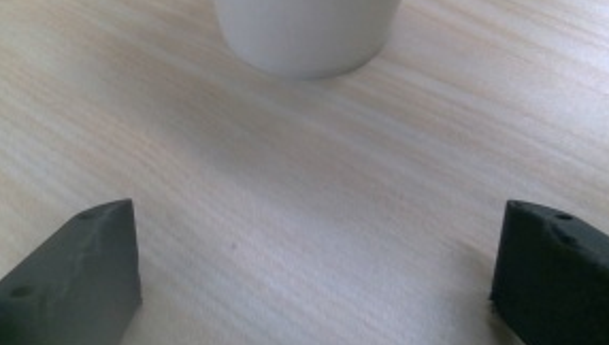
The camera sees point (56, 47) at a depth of 0.139 m.
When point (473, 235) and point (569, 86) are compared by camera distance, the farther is point (569, 86).
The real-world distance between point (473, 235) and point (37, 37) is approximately 0.139 m.
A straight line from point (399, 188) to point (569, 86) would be 0.066 m long.
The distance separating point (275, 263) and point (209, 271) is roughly 0.015 m.
